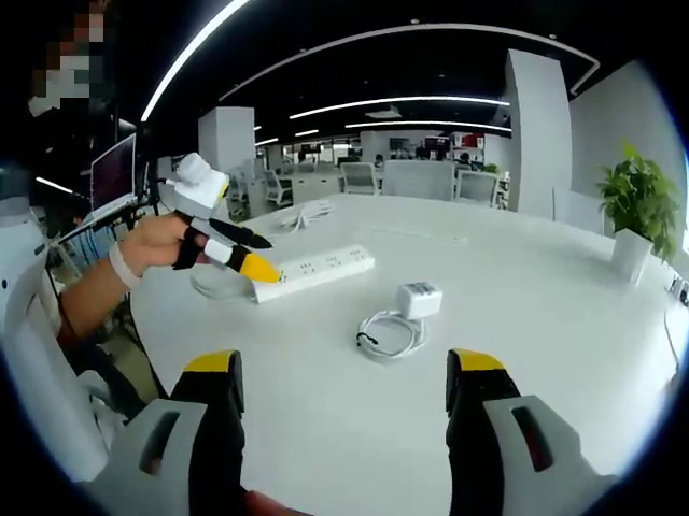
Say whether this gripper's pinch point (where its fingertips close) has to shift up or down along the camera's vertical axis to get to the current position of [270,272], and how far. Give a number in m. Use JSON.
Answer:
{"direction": "up", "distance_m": 0.036}

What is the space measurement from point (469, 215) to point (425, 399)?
73.6 cm

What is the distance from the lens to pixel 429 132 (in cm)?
454.5

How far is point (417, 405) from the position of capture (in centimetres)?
15.7

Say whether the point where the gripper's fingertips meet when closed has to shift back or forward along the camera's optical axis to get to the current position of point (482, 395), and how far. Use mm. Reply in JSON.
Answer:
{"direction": "back", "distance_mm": 65}

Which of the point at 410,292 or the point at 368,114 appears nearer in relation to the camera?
the point at 410,292

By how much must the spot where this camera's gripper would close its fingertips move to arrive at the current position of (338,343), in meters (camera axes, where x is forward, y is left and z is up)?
(0.109, 0.019, -0.040)

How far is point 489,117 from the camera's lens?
3831 mm

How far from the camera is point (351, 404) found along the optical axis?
0.17 m

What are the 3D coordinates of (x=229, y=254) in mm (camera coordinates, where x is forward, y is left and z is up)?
(252, 141, 4)

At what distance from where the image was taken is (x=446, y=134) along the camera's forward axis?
4.45 metres

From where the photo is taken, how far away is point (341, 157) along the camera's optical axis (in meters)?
5.01

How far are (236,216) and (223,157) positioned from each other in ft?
4.55

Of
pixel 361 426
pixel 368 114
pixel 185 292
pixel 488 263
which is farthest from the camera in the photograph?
pixel 368 114

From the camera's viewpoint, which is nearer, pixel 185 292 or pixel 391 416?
pixel 391 416

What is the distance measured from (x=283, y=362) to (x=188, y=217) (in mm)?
214

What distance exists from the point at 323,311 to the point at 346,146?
5411 mm

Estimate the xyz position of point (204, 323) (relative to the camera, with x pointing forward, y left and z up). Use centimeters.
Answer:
(26.5, 19.8, -9.3)

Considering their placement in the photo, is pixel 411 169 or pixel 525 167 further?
pixel 525 167

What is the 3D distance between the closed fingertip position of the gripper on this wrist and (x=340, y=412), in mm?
82

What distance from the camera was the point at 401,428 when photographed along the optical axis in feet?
0.46

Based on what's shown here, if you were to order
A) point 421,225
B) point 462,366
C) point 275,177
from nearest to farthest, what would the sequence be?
point 462,366 < point 421,225 < point 275,177

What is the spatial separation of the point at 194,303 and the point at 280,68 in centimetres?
436.9

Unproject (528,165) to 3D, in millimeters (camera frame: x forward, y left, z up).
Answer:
(1751, -2026, 1024)

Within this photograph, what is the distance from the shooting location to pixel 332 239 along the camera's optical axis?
55.0cm

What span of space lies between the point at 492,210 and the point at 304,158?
510.8 cm

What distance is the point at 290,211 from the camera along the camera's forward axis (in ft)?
2.96
